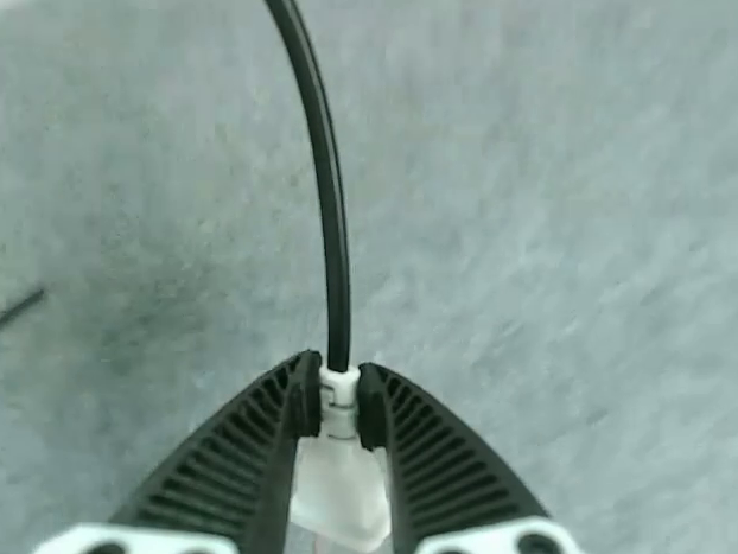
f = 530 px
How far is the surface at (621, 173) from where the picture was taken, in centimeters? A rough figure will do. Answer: Looks like 24 centimeters.
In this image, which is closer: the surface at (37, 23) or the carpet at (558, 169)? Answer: The carpet at (558, 169) is nearer.
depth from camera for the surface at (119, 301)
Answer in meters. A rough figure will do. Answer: Maybe 0.28 meters.
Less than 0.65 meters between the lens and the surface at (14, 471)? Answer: Yes.
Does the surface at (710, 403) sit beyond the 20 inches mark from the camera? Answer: No.
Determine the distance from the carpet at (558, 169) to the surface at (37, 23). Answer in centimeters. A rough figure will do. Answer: Estimated: 31 centimeters.
